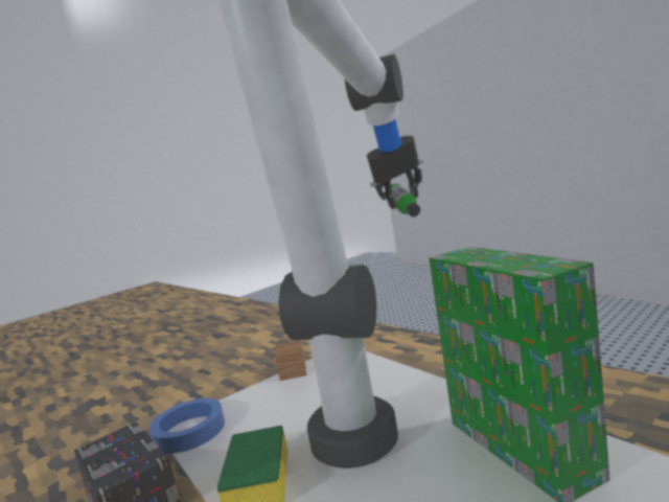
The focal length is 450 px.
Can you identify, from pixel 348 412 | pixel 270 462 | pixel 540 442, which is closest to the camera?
pixel 540 442

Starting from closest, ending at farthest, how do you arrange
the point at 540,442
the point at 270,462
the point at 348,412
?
the point at 540,442, the point at 270,462, the point at 348,412

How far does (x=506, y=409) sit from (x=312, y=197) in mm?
291

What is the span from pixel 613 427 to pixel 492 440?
14.2 centimetres

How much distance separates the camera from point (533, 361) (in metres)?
0.397

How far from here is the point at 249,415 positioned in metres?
0.666

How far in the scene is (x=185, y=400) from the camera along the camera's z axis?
29.79 inches

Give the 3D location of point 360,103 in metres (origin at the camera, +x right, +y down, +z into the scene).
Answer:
(0.048, -0.278, 0.836)

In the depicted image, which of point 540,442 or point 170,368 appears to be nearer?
point 540,442

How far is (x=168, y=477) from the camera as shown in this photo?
1.582ft

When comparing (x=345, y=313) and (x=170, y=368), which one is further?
(x=170, y=368)

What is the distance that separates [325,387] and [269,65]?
351mm

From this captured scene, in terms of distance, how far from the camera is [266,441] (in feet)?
1.723

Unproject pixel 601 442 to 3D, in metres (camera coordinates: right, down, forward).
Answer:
(0.248, 0.178, 0.414)

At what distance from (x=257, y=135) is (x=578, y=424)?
1.327 ft

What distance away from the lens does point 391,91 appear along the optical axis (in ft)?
2.651

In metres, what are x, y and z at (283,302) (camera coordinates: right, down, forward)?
(-0.057, 0.058, 0.502)

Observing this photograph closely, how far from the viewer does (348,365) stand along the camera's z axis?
0.509 metres

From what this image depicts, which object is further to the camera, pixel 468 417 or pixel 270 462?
pixel 468 417

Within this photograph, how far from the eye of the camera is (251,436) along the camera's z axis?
1.778 feet

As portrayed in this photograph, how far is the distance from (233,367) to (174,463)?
0.939ft

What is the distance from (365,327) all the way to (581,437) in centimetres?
22.7

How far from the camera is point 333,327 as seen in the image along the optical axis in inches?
19.24
